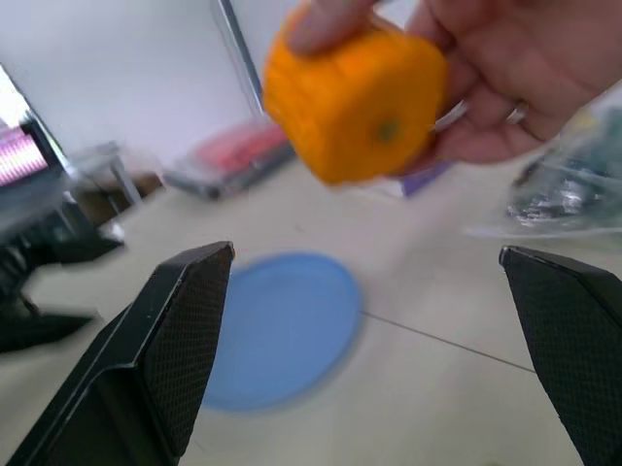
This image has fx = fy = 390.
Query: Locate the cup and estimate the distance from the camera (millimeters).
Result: No cup in this image
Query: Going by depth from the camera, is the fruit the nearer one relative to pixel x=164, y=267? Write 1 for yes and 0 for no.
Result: 0
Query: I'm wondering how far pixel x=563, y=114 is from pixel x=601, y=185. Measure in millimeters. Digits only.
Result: 277
